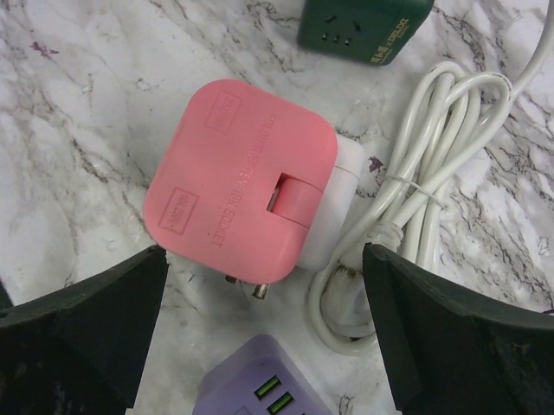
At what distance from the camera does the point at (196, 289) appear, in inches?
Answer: Estimated at 7.3 inches.
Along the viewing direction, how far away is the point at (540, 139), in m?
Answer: It's about 0.211 meters away.
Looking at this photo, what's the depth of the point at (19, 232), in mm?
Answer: Maybe 179 millimeters.
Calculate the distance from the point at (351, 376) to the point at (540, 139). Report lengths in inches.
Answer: Estimated: 7.4 inches.
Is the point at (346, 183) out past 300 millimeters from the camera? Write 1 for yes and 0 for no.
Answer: 0
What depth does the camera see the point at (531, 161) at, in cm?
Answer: It's roughly 20.9 centimeters from the lens.
